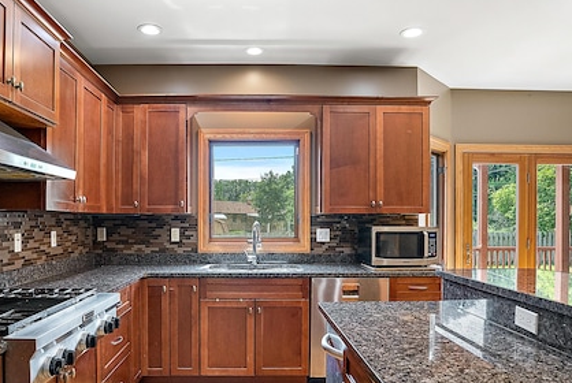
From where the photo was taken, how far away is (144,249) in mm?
3649

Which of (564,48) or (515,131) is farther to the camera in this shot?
(515,131)

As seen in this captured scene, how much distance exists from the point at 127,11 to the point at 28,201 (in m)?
1.40

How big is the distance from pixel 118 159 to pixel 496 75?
3416 millimetres

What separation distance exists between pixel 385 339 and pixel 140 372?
2342mm

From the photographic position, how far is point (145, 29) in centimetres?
309

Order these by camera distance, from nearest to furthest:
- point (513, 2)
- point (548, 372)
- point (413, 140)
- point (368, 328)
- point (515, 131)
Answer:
point (548, 372) < point (368, 328) < point (513, 2) < point (413, 140) < point (515, 131)

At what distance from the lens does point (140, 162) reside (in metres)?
3.41

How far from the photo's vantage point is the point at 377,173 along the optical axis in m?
3.59

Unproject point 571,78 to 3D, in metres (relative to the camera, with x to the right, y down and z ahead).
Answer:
(2.62, -1.02, 4.36)

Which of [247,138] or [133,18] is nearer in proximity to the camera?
[133,18]

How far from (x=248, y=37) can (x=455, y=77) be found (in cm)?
205

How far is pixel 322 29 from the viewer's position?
321 centimetres

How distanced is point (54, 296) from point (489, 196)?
403cm

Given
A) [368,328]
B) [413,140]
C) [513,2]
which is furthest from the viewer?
[413,140]

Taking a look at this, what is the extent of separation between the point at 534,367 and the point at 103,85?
3.05 metres

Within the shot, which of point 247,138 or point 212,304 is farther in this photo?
point 247,138

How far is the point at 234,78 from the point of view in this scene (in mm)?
3792

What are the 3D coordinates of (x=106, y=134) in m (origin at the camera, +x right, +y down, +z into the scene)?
(-1.33, -0.41, 3.16)

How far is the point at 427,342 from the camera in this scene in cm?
131

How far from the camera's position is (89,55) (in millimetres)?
3540

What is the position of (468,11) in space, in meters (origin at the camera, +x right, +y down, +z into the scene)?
(1.17, -1.15, 3.03)

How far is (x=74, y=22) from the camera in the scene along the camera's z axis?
117 inches
